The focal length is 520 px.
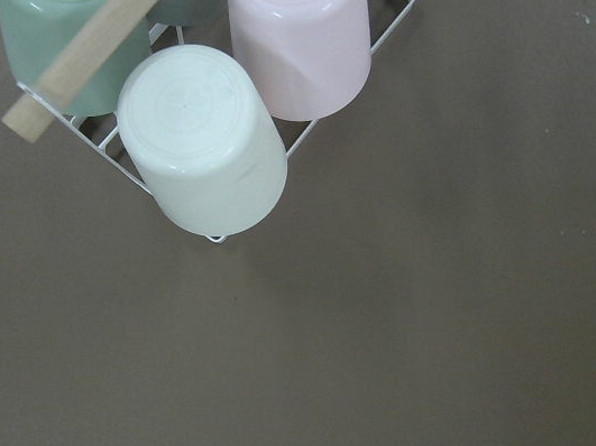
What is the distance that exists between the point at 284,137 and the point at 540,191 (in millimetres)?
184

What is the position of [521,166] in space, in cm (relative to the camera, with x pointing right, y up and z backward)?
(15.7, 4.0, -37.6)

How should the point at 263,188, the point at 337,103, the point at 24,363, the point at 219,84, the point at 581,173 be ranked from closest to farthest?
1. the point at 219,84
2. the point at 263,188
3. the point at 337,103
4. the point at 24,363
5. the point at 581,173

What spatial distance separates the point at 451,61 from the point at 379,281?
16.8cm

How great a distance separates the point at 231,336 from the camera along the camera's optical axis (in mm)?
352

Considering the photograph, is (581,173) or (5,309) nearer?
(5,309)

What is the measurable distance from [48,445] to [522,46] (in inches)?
16.94

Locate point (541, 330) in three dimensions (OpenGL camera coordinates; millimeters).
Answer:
(166, -73, -364)

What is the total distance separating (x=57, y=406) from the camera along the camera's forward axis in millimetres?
341

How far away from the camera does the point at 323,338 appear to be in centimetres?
35.5

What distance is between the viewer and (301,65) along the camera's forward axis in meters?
0.237

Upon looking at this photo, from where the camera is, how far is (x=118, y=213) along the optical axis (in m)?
0.356

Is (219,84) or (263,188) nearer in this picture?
(219,84)

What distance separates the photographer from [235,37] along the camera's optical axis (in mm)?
242

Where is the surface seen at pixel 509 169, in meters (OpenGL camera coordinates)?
(0.148, 0.038, -0.375)

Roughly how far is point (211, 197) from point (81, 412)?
0.210 metres

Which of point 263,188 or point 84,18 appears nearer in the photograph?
point 84,18

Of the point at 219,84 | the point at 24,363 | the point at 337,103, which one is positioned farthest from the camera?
the point at 24,363

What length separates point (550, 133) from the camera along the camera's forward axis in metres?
0.379

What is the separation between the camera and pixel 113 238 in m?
0.354

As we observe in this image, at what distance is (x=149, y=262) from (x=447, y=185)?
21.4cm

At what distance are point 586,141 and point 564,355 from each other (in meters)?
0.151

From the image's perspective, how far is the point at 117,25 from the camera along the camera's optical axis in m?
0.195
